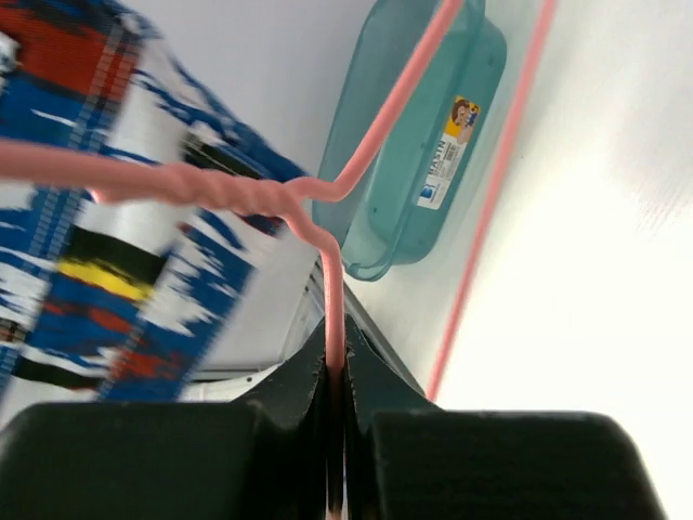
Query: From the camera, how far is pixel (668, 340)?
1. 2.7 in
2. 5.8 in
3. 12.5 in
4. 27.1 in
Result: 3. 12.5 in
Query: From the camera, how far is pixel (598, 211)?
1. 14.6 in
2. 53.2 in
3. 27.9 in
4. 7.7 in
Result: 1. 14.6 in
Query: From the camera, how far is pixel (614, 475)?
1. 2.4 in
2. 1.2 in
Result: 2. 1.2 in
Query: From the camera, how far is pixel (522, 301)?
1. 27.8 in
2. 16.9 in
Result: 2. 16.9 in
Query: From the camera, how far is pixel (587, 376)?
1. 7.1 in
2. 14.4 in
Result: 2. 14.4 in
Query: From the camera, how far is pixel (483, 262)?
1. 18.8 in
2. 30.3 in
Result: 1. 18.8 in
